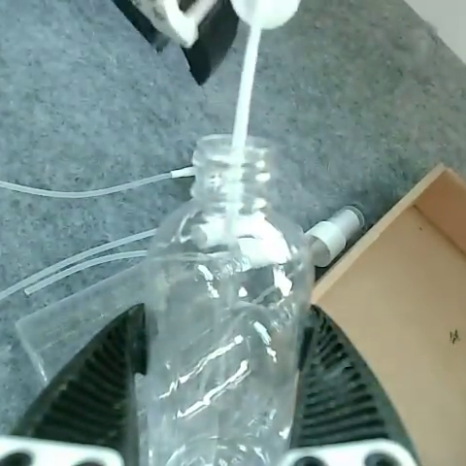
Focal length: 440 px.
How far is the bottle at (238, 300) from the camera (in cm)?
12.4
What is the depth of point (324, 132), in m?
0.312
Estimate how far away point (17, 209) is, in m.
0.228
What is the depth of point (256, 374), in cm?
12.3
